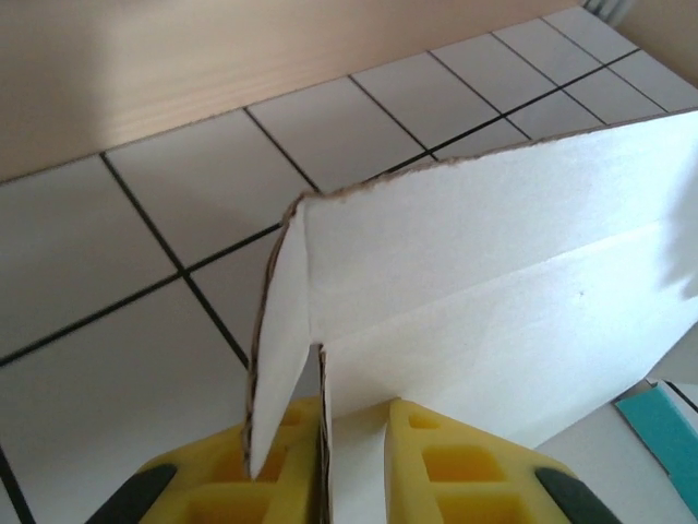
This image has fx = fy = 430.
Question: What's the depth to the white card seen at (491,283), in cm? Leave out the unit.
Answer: 10.4

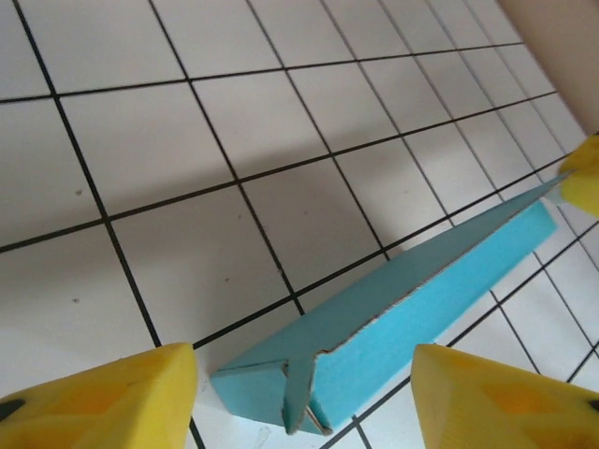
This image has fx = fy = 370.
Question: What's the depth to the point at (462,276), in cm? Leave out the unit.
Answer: 17.7

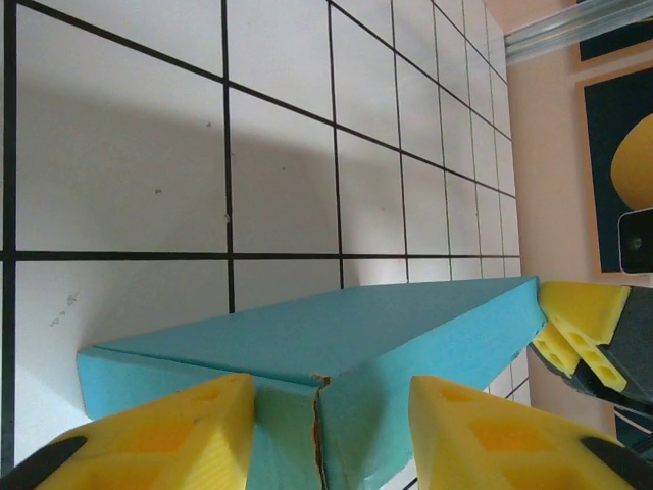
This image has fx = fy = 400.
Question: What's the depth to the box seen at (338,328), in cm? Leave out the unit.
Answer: 14.0

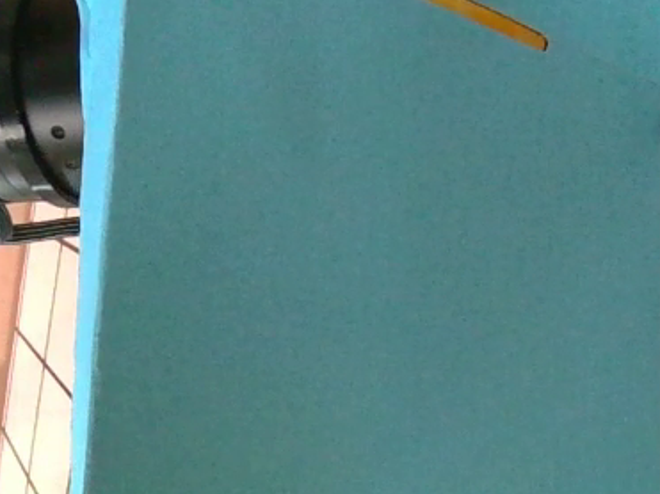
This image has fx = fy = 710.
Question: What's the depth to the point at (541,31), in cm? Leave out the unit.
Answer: 14.9

